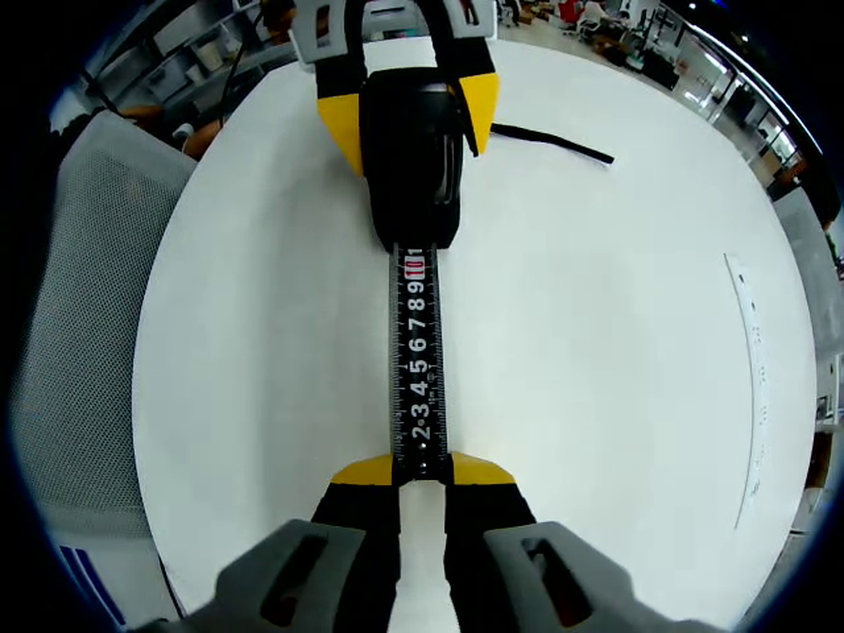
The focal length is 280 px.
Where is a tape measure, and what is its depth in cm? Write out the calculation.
Location: (417, 379)
Opposite edges: (391, 364), (442, 361)
Apparent size = √((442 − 391)² + (364 − 361)²) = 51 px
Physical size ≈ 2.3 cm
Depth = focal length × physical size ÷ apparent size = 280 × 2.3 ÷ 51 = 12.6 cm
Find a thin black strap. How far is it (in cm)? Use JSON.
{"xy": [508, 131], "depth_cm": 18.0}
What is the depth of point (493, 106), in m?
0.107
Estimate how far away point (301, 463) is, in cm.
12.7
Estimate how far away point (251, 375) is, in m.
0.141
